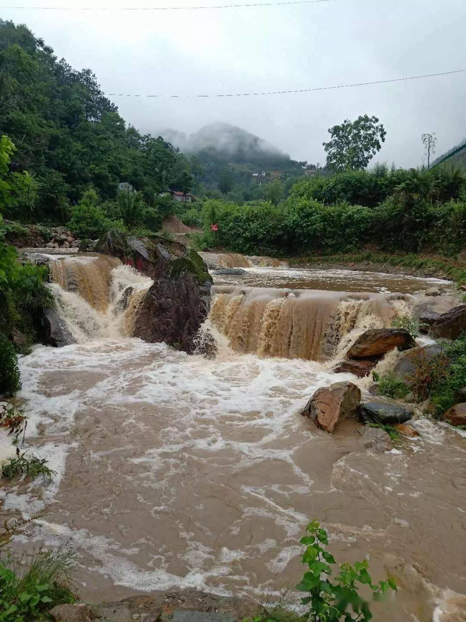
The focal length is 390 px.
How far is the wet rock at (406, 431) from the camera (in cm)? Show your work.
Endpoints: (394, 427), (419, 433)
True size ≈ 30.7 cm
Size in the image = √((419 − 394)² + (433 − 427)²) = 26 px
Depth = focal length × true size / size in the image = 390 × 30.7 / 26 = 460.5 cm
